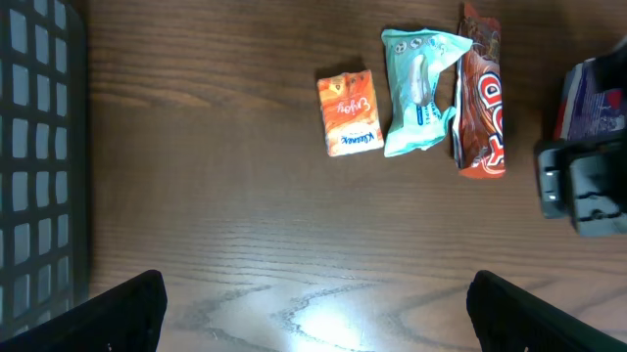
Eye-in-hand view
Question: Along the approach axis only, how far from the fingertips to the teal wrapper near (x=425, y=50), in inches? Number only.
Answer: 9.2

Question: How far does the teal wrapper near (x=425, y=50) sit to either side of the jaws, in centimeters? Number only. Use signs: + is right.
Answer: 9.8

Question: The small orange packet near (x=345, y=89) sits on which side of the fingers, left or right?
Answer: right

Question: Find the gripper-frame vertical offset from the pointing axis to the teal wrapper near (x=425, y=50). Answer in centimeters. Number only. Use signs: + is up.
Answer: 4.9

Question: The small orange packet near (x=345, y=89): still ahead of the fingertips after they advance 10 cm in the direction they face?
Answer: Yes

